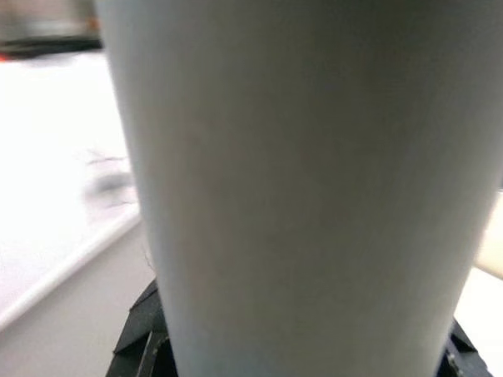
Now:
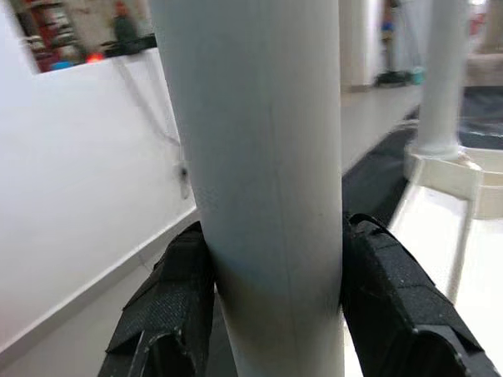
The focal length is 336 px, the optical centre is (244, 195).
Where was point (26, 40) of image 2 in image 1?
out of view
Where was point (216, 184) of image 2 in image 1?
moved
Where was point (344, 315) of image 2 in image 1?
on the gripper
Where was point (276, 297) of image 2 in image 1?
moved
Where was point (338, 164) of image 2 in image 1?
moved
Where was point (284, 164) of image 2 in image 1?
moved
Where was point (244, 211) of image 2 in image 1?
moved
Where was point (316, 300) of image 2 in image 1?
on the gripper
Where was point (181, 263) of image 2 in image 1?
on the gripper
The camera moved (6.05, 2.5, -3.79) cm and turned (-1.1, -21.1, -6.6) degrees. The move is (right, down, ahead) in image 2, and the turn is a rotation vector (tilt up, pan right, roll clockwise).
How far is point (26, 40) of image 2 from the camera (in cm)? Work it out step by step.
In image 1: out of view, so can't triangulate
Depth by eye ~ 94.4 cm
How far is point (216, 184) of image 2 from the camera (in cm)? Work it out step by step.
In image 1: it moved, so can't triangulate
Depth by eye ~ 7.1 cm
